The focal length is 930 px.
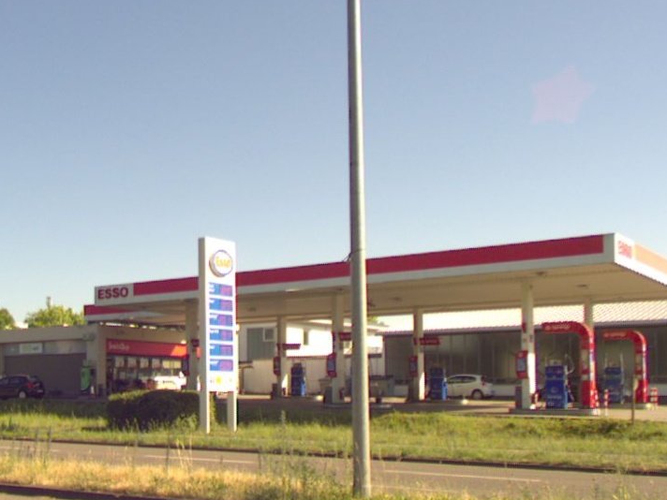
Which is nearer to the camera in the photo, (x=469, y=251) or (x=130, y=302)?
(x=469, y=251)

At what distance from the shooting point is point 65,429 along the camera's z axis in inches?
1333

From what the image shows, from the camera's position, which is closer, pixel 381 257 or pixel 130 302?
pixel 381 257

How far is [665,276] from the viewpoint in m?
40.9

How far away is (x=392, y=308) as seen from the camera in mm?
50053

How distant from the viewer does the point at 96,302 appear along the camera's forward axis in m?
44.5

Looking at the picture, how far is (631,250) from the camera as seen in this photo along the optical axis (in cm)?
3588

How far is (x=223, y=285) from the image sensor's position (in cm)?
3215

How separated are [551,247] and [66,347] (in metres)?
30.4

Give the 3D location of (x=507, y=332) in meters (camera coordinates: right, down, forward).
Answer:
(9.88, 4.89, 59.22)

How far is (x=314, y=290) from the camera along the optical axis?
3896cm

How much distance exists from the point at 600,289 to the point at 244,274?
15.0 metres

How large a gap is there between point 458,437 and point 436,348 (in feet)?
69.4

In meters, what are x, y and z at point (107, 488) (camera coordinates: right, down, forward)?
(-2.66, 2.76, 10.77)

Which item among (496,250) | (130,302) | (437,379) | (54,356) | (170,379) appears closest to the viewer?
(496,250)

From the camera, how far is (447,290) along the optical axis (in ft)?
139

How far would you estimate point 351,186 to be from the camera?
10.3 m

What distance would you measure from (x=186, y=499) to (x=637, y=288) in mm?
36088

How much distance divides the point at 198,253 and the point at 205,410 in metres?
5.12

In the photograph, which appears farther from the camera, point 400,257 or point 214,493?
point 400,257

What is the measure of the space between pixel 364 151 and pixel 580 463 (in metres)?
12.6

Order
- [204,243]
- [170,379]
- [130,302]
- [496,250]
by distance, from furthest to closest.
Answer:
[170,379]
[130,302]
[496,250]
[204,243]

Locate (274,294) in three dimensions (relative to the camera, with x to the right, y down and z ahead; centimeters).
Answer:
(-251, 178, 3984)
